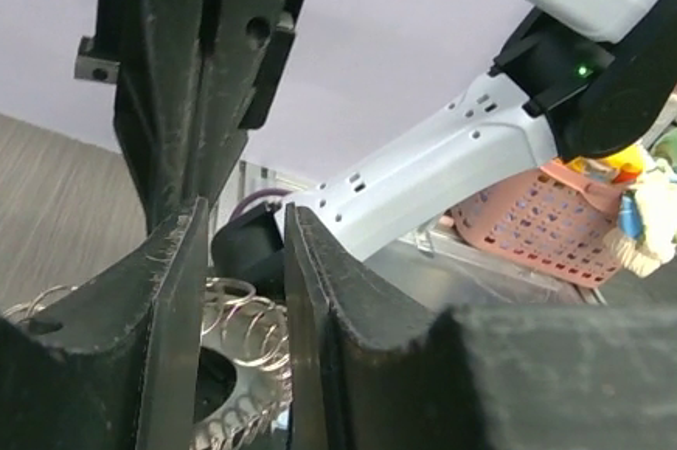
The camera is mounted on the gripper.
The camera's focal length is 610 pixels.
Seen from the wrist camera, the tiny green light @ (581, 69) is offset from the fingertips by 20.9 cm right.
The camera is separated from the tiny green light @ (581, 69) by 38.0 cm.
